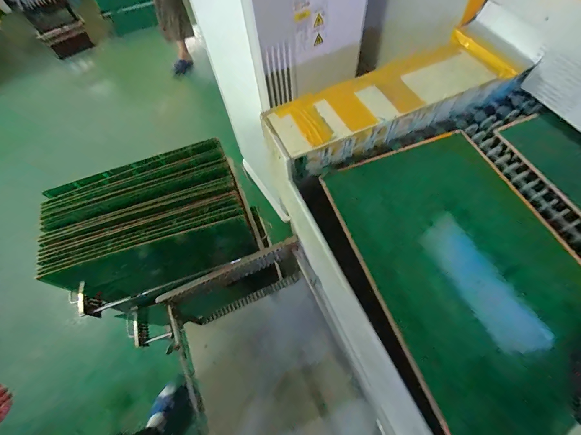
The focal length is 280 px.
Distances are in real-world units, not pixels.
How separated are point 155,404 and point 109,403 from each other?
40.4 centimetres

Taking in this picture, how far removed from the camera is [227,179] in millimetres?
824

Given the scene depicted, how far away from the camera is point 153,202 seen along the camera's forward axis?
0.808 m

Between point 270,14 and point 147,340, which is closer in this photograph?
point 270,14

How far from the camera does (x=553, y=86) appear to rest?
0.590 m

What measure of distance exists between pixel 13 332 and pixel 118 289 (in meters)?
1.189

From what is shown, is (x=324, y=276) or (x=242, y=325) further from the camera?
(x=242, y=325)

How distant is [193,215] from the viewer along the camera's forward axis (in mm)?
776

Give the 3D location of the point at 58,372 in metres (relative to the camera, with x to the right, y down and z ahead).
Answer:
(-1.234, 0.825, 1.475)

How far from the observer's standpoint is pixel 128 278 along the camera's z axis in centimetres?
100.9

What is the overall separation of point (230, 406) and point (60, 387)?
3.995ft

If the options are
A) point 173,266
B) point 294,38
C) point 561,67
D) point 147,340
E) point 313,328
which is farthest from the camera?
point 147,340

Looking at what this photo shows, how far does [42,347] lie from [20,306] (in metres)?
0.331

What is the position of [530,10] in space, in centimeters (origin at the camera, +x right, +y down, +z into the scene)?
(49.7, -43.0, 57.5)

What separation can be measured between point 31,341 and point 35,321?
0.391ft

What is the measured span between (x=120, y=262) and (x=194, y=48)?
6.774 feet

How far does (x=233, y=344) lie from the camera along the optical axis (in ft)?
3.052

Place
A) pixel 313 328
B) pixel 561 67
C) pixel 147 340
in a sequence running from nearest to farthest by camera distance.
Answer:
pixel 561 67 → pixel 313 328 → pixel 147 340

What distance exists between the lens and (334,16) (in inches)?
30.27

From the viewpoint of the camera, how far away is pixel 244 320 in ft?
3.134

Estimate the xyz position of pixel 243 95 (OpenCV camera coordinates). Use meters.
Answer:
(-0.244, -0.635, 1.443)

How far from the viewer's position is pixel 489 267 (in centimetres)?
51.8
